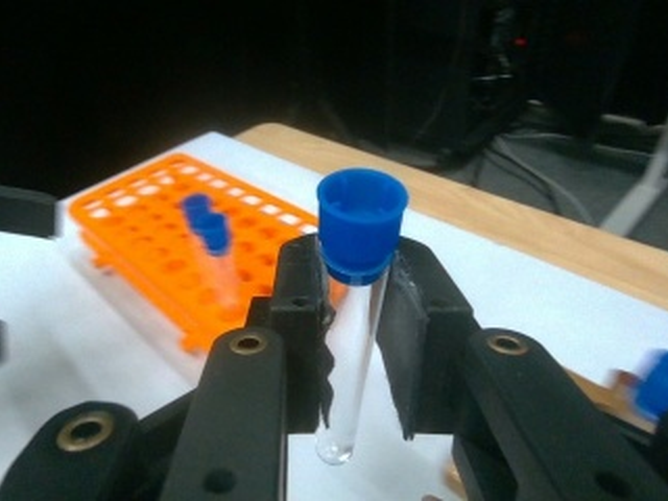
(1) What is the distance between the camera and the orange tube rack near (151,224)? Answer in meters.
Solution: 0.349
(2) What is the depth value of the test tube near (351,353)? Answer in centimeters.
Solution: 8.5
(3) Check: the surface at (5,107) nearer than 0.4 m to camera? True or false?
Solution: false
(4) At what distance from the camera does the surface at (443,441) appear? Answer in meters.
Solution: 0.254
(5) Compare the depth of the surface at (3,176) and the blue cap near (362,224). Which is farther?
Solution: surface at (3,176)
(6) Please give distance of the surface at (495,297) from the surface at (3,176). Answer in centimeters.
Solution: 114.2
